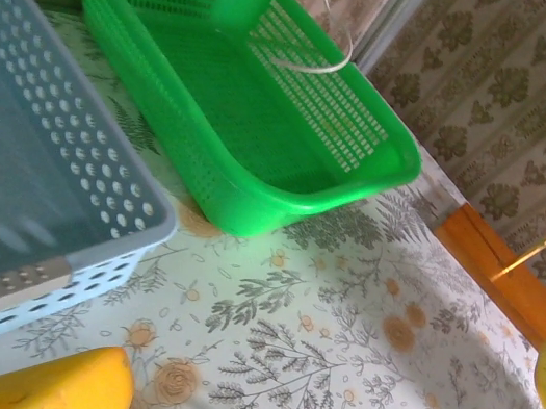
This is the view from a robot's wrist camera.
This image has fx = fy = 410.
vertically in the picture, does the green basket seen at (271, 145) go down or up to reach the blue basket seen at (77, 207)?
down

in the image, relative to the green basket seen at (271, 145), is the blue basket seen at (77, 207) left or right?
left

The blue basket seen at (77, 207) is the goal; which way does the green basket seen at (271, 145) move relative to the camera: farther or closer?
closer

